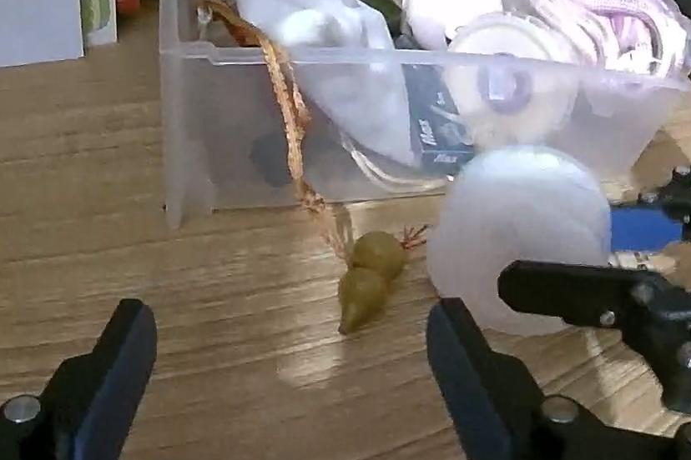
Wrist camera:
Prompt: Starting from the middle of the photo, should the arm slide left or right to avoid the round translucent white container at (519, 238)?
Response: left

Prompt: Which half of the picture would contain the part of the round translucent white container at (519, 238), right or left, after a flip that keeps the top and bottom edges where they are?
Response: left

